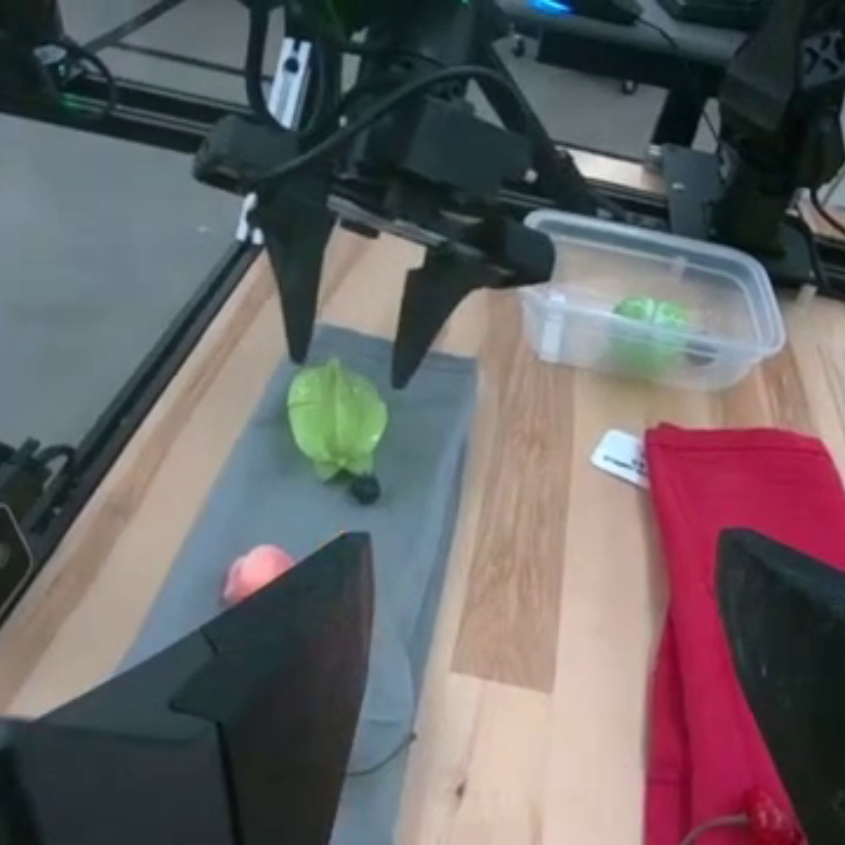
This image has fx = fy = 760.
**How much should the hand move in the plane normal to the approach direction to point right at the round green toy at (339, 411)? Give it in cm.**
7.8 cm to the left; 7.0 cm down

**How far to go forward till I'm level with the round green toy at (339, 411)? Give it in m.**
0.260 m

